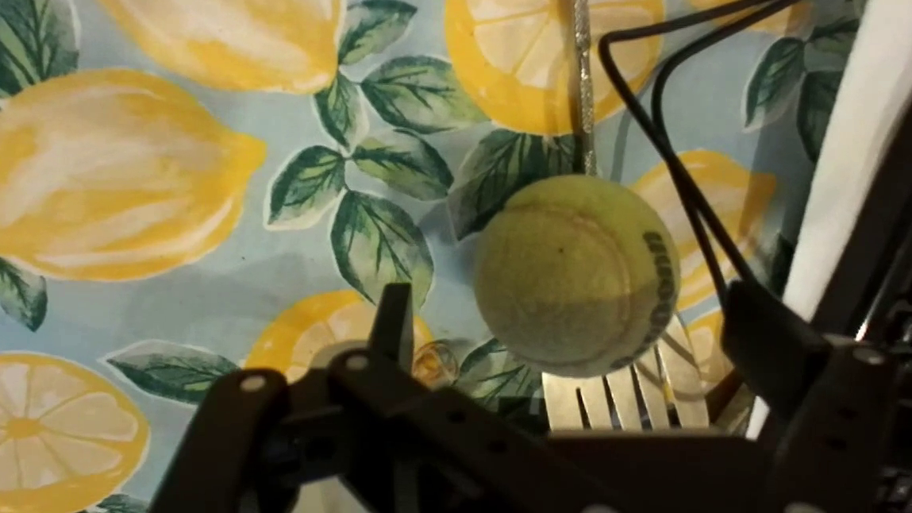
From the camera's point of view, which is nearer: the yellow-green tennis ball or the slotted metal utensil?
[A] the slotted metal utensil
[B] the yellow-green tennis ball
[B] the yellow-green tennis ball
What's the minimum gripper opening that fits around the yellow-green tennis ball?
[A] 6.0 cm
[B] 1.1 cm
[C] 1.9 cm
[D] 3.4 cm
[A] 6.0 cm
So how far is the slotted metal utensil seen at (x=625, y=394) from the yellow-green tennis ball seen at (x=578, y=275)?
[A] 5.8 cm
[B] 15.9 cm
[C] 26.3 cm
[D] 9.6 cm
[D] 9.6 cm
